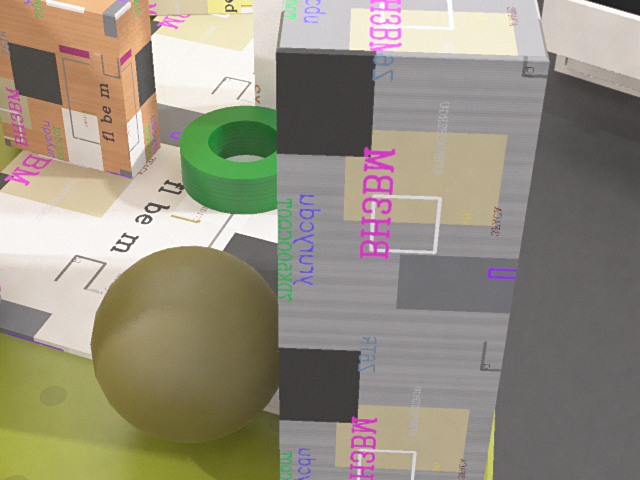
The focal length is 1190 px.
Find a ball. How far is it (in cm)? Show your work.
Pixel: (187, 344)
Endpoints: (184, 246), (184, 442)
Apparent size = 442 − 246 = 196 px
True size ≈ 6.4 cm
Depth = focal length × true size ÷ apparent size = 1190 × 6.4 ÷ 196 = 38.9 cm
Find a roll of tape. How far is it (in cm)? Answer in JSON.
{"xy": [228, 177], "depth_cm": 50.3}
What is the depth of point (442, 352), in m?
0.31
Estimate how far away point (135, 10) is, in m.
0.49
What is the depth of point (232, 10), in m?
0.65
